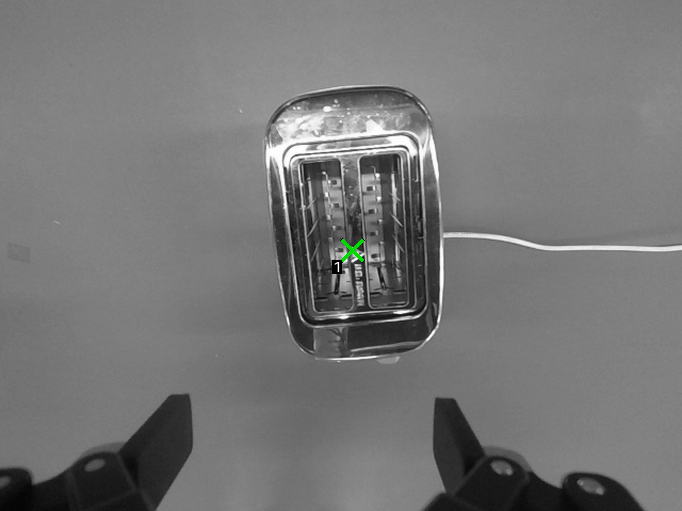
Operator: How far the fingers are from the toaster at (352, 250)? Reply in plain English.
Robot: Distance from the claw tips to the toaster at (352, 250) is estimated at 232mm.
